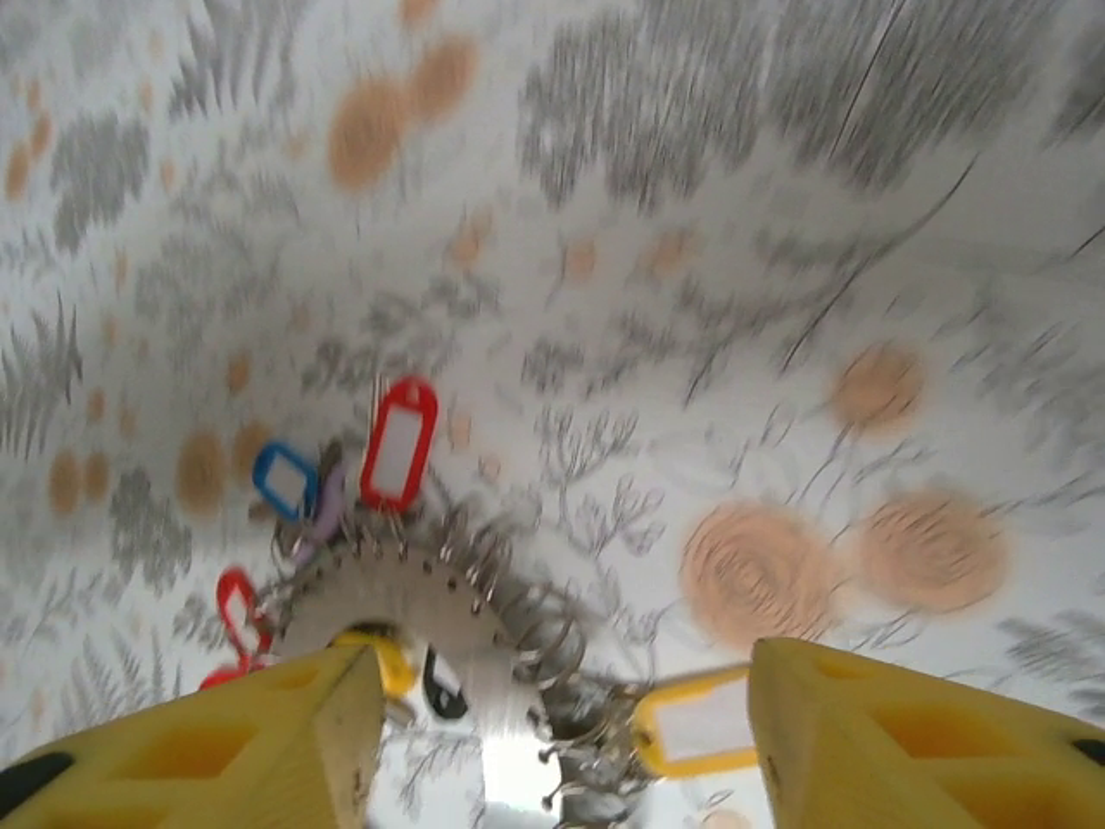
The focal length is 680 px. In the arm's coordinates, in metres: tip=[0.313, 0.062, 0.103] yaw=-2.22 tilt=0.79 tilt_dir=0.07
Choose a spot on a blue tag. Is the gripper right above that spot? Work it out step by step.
Blue tag: pixel (282, 479)
Where the gripper would land: (766, 590)
Offset right in the image ~ -0.197 m
Offset up in the image ~ 0.035 m
Image right, in the arm's axes = (cos(yaw), sin(yaw)) = (cos(-2.22), sin(-2.22)) = (-0.605, -0.797)
Image up, in the arm's axes = (-sin(yaw), cos(yaw)) = (0.797, -0.605)
Move = offset right * image right + offset up * image up = -0.197 * (-0.605, -0.797) + 0.035 * (0.797, -0.605) = (0.147, 0.136) m
Goal = tip + move = (0.313, 0.062) + (0.147, 0.136) = (0.460, 0.198) m
Distance to move = sqrt(0.147**2 + 0.136**2) = 0.200 m
Lined up (within 0.02 m)? 0.200 >= 0.02, so no
